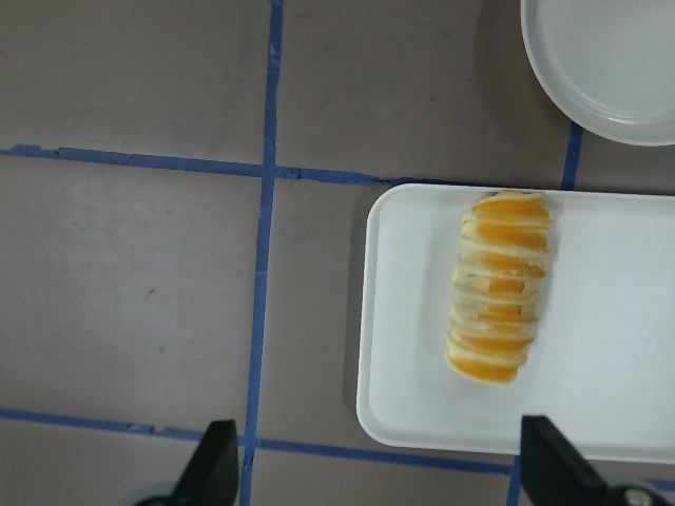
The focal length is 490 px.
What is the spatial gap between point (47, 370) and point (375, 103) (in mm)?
368

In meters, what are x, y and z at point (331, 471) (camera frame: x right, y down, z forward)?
(-0.007, 0.195, 0.438)

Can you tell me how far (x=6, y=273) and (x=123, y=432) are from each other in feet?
0.569

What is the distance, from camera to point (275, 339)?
420 mm

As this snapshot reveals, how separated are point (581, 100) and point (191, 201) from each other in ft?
1.026

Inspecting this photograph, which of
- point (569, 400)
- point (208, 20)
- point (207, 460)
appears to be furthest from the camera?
point (569, 400)

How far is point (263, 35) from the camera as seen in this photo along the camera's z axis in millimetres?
377

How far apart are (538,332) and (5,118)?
47.2cm

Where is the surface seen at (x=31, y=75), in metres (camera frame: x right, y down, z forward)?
(-0.248, -0.143, 0.392)

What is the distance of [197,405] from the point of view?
43.4 cm

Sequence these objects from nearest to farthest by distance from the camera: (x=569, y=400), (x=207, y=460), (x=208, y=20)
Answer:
1. (x=207, y=460)
2. (x=208, y=20)
3. (x=569, y=400)

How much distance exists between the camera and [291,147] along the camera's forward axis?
15.39 inches

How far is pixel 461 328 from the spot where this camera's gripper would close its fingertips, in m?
0.229

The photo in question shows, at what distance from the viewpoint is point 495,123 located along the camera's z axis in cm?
38.0

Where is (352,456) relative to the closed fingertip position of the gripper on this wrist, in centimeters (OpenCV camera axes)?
(0.0, 12.3, 27.4)

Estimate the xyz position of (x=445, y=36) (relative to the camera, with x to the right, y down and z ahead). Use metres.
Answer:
(0.080, -0.164, 0.370)

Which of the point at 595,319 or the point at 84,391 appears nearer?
the point at 595,319

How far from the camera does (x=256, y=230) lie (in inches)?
15.91

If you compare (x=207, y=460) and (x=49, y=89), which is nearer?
(x=207, y=460)

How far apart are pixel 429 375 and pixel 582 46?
0.924 ft

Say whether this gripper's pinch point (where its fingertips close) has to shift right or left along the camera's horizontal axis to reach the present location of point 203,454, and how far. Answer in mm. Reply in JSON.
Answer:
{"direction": "left", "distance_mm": 46}

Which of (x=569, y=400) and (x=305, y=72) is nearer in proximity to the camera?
(x=305, y=72)

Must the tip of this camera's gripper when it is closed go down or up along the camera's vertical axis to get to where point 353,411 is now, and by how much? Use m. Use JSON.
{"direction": "down", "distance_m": 0.081}

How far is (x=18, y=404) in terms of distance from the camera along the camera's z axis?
1.457 feet

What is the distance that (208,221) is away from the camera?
0.405 metres

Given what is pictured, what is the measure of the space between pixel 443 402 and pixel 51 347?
0.347m

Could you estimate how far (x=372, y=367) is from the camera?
1.368 ft
